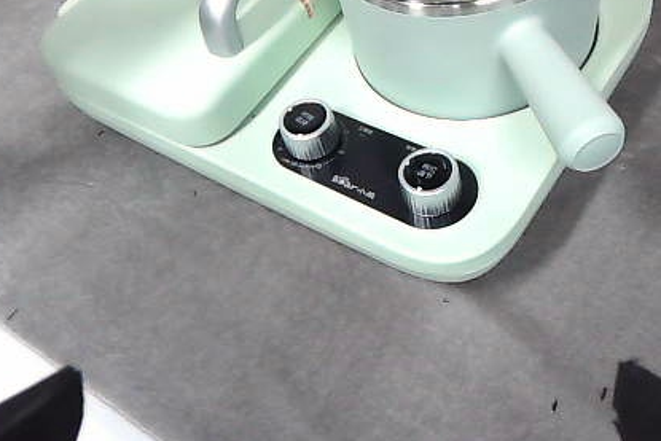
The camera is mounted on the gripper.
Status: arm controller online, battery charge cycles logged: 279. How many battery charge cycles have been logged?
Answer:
279 charge cycles
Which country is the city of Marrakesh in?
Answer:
Marrakesh is in Morocco.
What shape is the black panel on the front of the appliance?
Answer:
It is a long oval with rounded ends.
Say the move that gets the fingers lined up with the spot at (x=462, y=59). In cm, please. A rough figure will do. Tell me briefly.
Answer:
Approximately 6cm right and 1cm up.
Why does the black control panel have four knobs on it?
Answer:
The black control panel has two knobs, not four.
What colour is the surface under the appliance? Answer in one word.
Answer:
Grey
